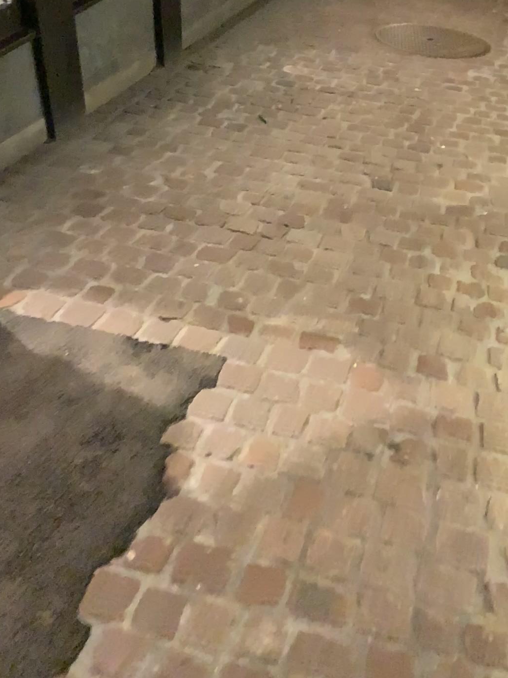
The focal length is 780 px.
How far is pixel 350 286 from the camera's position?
230 cm

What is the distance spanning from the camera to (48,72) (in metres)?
2.87

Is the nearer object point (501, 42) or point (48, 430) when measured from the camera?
point (48, 430)

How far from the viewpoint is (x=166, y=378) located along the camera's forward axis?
6.25 feet

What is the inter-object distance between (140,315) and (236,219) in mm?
636

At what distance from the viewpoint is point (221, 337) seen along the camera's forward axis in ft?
6.73

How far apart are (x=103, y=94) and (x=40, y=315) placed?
5.44 ft

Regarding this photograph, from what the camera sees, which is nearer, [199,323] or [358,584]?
[358,584]

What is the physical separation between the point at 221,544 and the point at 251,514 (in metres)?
0.10

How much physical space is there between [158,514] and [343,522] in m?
0.37

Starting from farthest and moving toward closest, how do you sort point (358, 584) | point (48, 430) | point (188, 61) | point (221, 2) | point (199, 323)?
point (221, 2)
point (188, 61)
point (199, 323)
point (48, 430)
point (358, 584)

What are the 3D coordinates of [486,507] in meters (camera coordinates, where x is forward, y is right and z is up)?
(1.64, 0.48, -0.35)

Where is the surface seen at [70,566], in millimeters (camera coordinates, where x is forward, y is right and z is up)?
(1473, -336, -414)

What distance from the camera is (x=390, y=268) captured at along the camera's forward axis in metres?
2.40

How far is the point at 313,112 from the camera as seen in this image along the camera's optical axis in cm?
345

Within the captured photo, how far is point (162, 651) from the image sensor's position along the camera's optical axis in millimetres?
1341

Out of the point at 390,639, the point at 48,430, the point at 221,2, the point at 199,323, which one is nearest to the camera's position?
the point at 390,639

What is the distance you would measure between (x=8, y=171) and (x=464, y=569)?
209cm

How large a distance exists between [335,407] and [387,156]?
158cm

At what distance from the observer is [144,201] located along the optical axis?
2662 mm

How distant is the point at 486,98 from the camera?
3.78 metres

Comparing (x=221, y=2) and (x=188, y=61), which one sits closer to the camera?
(x=188, y=61)

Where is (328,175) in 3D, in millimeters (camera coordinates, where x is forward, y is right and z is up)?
(2930, 284, 623)
